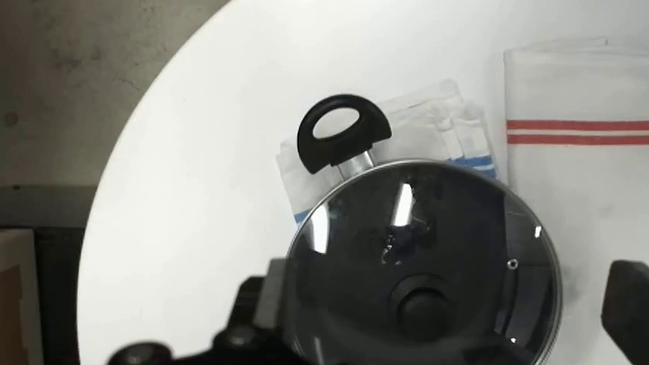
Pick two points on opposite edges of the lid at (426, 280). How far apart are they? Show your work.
Physical size ~ 24.1 cm
Endpoints: (302, 226), (554, 336)
Apparent size = sqrt((554 - 302)**2 + (336 - 226)**2) = 275 px
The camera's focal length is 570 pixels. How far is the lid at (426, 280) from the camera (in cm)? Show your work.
Distance = focal length * physical size / apparent size = 570 * 24.1 / 275 = 50.0 cm
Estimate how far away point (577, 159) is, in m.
0.585
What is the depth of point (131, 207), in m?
0.647
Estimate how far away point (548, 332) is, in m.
0.478
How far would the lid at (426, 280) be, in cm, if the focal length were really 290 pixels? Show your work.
Distance = focal length * physical size / apparent size = 290 * 24.1 / 275 = 25.4 cm
